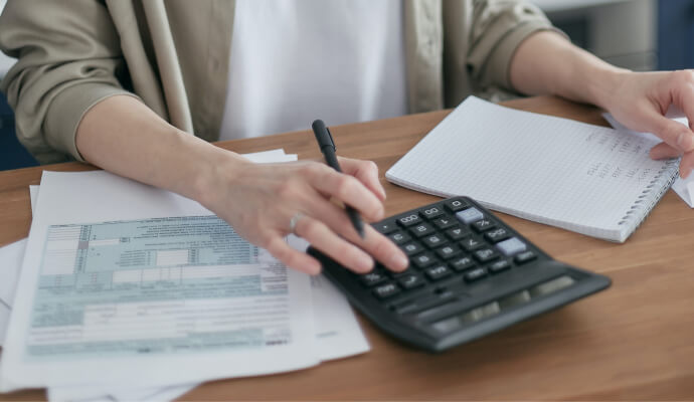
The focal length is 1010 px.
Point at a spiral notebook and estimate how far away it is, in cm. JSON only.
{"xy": [540, 169], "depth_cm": 78.1}
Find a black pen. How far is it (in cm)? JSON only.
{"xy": [335, 165], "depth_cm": 71.0}
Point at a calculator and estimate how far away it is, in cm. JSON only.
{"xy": [459, 275], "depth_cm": 63.8}
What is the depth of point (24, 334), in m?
0.626
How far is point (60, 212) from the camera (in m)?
0.744
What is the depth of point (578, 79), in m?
0.885
